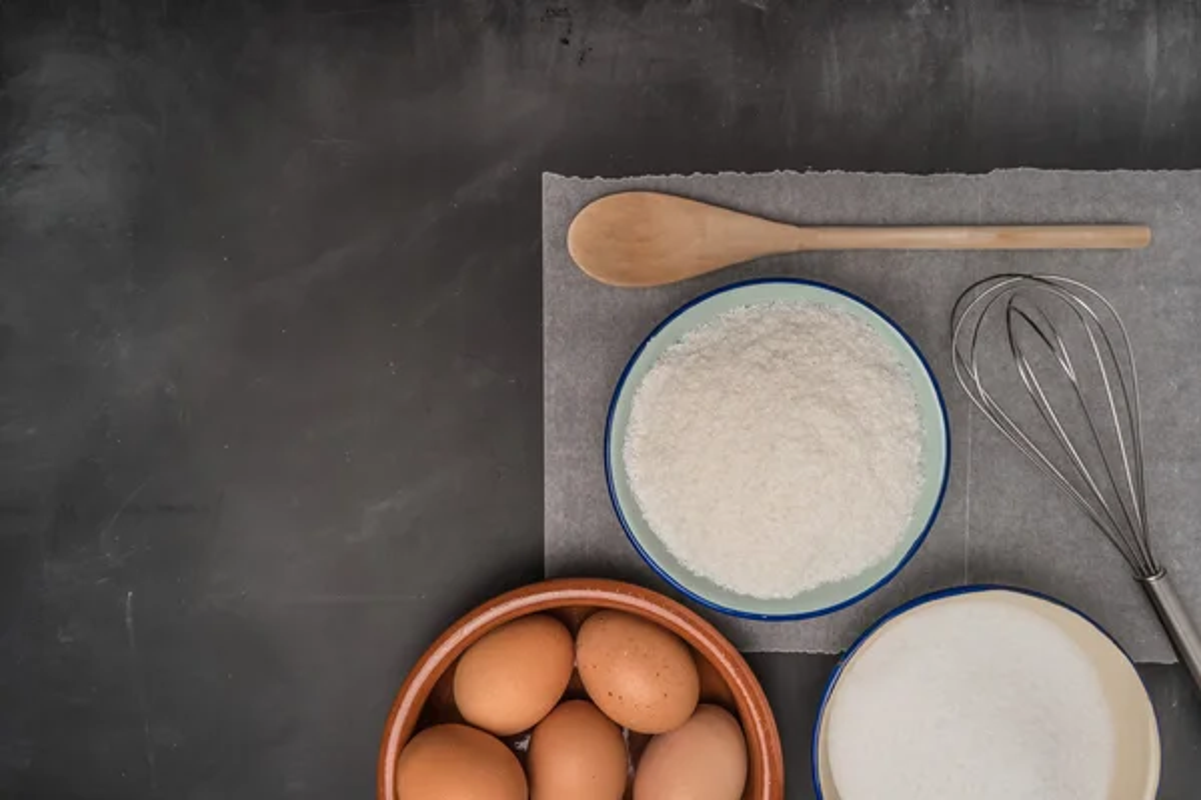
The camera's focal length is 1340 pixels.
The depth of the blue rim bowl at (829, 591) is 582 millimetres.
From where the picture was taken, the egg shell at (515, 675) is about 563 millimetres away.
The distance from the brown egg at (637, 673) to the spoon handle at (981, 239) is 247 millimetres.
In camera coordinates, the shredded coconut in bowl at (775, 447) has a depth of 558 millimetres.
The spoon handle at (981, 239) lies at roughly 601 millimetres from the camera.
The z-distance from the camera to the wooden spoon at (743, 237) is 604 millimetres.
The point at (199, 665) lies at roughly 644 millimetres from the camera.
